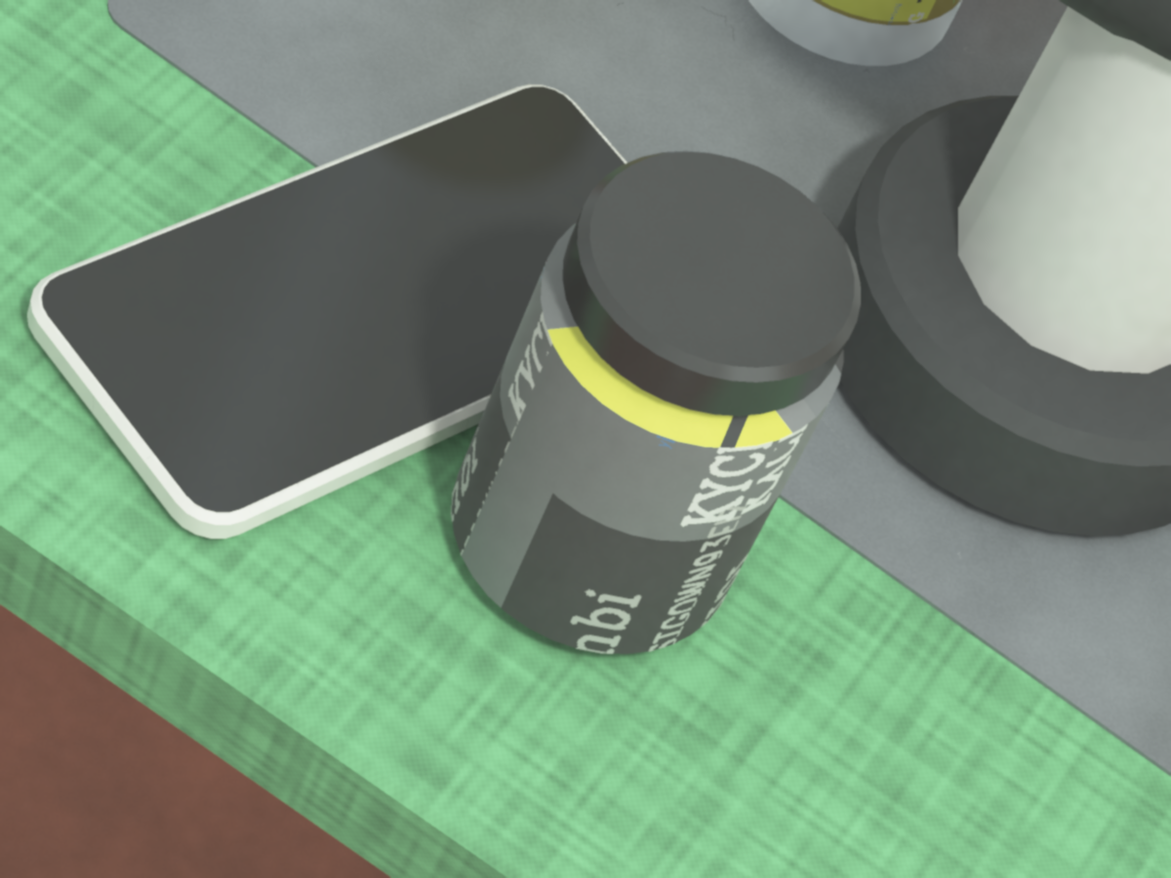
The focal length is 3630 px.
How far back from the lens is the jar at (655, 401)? about 0.708 m
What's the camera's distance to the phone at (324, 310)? about 0.797 m
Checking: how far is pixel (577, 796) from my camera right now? about 0.750 m
